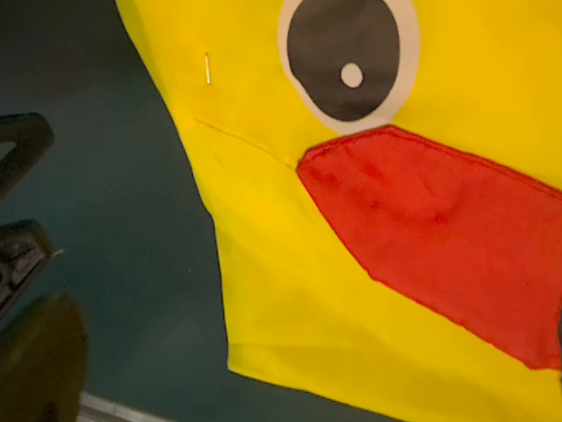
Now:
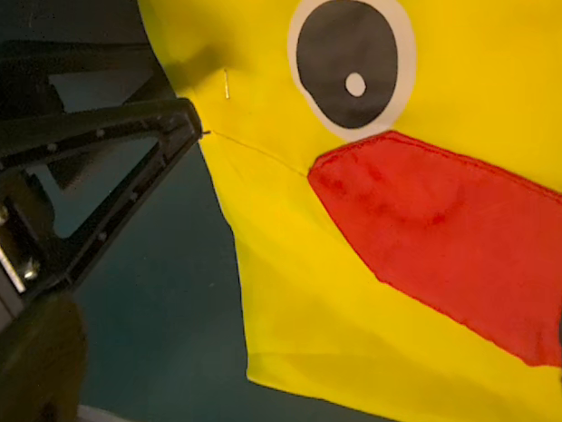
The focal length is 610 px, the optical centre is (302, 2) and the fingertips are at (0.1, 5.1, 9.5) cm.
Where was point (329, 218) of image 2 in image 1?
[319, 212]
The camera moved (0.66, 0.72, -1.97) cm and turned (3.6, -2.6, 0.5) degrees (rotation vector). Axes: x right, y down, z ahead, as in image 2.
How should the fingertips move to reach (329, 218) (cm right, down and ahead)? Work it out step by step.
Match in image 1: (319, 212)
Lens distortion: small
Corrected for the turn = (319, 212) rotated by (-3.6, 2.6, -0.5) degrees = (350, 256)
Disparity in y = 256 - 218 = 38 px
Pixels from centre = 256 - 2 = 254 px
Depth = (focal length * move down - pixels from centre * move ahead) / disparity = (610 * 0.72 - 254 * (-1.97)) / 38 = (439.2 - (-500.38)) / 38 = 939.58 / 38 = 24.7 cm
Right of the camera ~ 1.1 cm
Down from the camera ~ 8.1 cm
Offset = (right, down, depth) - fingertips = (1.1, 8.1, 24.7) - (0.1, 5.1, 9.5) = (1.0, 3.0, 15.2) cm
Would the fingertips close on that exact spot? no
